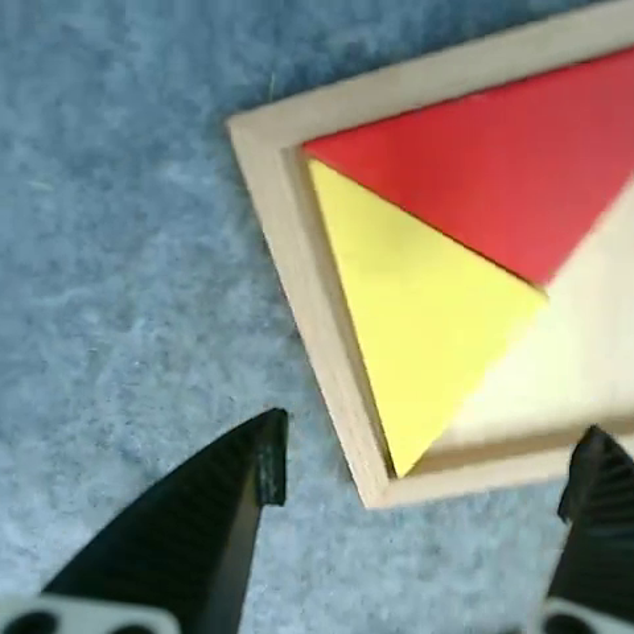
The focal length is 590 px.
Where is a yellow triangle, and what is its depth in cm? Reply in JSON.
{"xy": [422, 304], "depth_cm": 15.1}
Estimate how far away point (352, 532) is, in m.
0.198
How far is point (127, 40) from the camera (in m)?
0.135
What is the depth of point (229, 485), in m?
0.101
